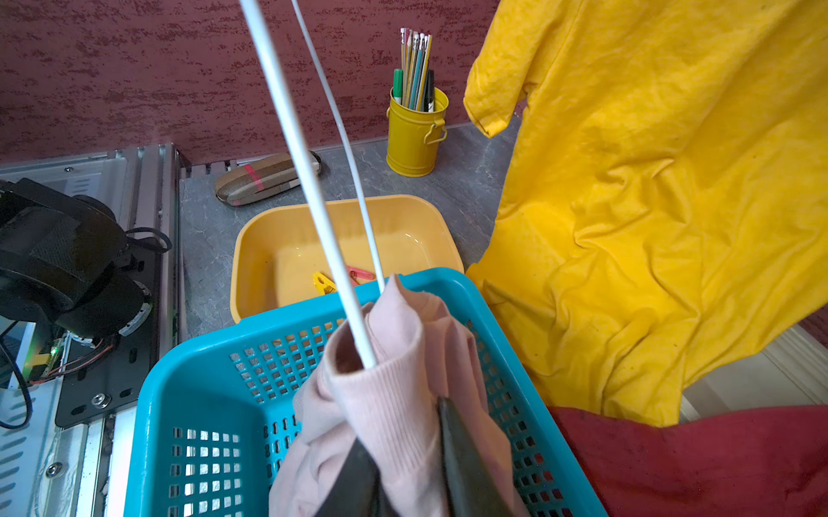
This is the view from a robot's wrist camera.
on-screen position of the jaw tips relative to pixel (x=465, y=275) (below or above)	Below
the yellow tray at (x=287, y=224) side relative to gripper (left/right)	Left
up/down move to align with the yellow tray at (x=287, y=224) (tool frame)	Down 0.05 m
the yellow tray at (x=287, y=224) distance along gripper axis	0.28 m
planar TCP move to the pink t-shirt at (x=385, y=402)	Left 0.01 m, up 0.03 m
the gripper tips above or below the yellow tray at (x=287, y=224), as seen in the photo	Below
